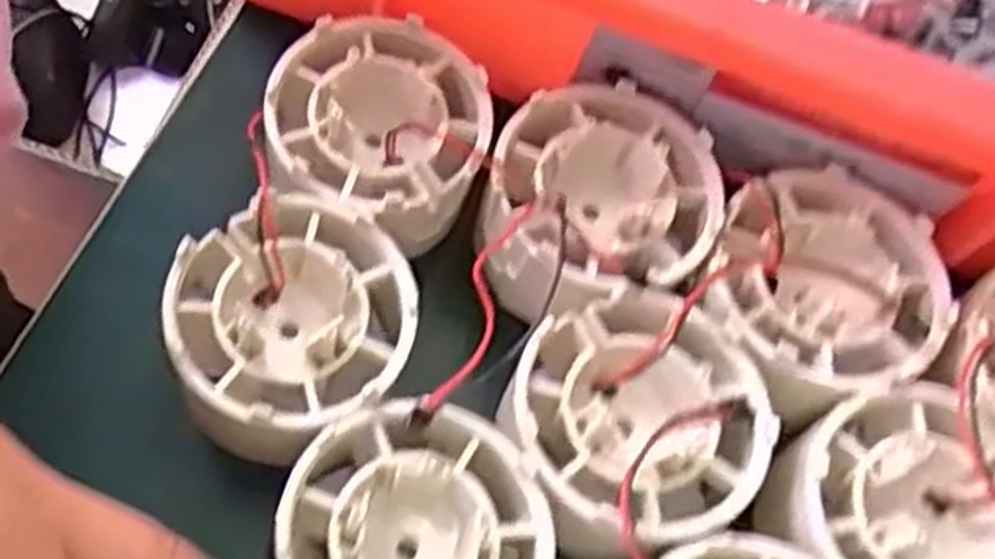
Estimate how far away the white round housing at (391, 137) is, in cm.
25.2
